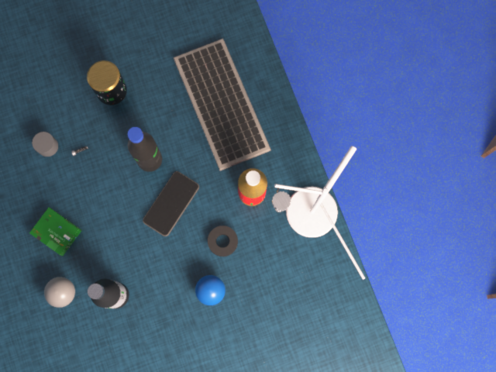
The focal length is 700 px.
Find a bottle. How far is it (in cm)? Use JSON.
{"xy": [108, 294], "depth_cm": 142.2}
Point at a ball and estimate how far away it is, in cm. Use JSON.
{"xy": [210, 290], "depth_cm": 153.2}
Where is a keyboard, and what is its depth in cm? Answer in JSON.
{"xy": [222, 105], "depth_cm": 166.7}
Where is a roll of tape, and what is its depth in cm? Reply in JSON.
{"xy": [218, 232], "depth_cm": 160.4}
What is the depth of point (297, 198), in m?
1.626
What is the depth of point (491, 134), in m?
2.638
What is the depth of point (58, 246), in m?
1.587
